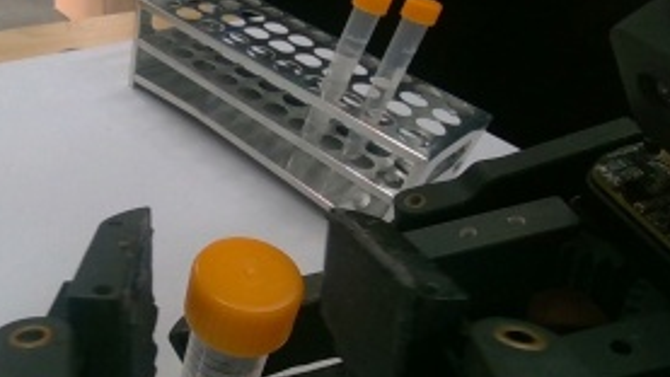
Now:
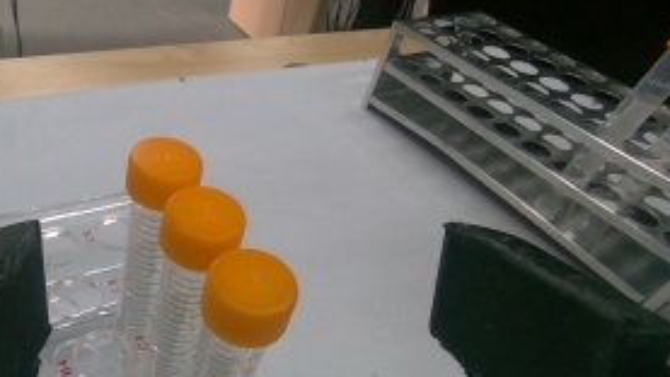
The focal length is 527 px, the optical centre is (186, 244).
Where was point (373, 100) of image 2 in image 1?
[137, 78]
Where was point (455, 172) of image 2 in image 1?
[218, 140]
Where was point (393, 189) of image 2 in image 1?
[153, 165]
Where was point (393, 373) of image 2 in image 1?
hidden
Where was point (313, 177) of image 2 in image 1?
[70, 164]
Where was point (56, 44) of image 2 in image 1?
out of view
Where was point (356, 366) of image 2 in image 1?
hidden
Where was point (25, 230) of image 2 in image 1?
on the gripper
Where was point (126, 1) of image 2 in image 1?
out of view
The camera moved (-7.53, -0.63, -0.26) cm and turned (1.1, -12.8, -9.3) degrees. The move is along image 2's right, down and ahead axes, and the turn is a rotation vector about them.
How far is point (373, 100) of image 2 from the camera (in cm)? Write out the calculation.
Match in image 1: (137, 78)
Lens distortion: small
Without the rotation = (137, 78) rotated by (-1.1, 12.8, 9.3) degrees = (282, 91)
Parallax in x = 282 - 373 = -91 px
Pixels from centre = 282 - 186 = 96 px
Depth = (focal length * move right - pixels from centre * move ahead) / parallax = (527 * (-7.53) - 96 * (-0.26)) / (-91) = (-3968.31 - (-24.96)) / (-91) = -3943.35 / (-91) = 43.3 cm
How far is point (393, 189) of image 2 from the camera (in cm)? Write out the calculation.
Match in image 1: (153, 165)
Lens distortion: small
Without the rotation = (153, 165) rotated by (-1.1, 12.8, 9.3) degrees = (284, 180)
Parallax in x = 284 - 393 = -109 px
Pixels from centre = 284 - 186 = 98 px
Depth = (focal length * move right - pixels from centre * move ahead) / parallax = (527 * (-7.53) - 98 * (-0.26)) / (-109) = (-3968.31 - (-25.48)) / (-109) = -3942.83 / (-109) = 36.2 cm
